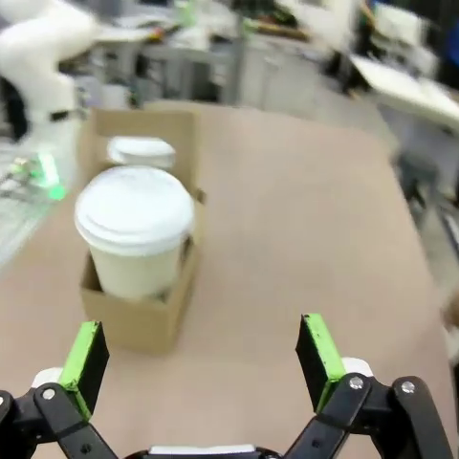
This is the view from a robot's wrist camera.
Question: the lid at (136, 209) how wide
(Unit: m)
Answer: 0.086 metres or so.

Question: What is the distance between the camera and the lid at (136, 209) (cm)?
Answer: Estimated at 24.4 centimetres.

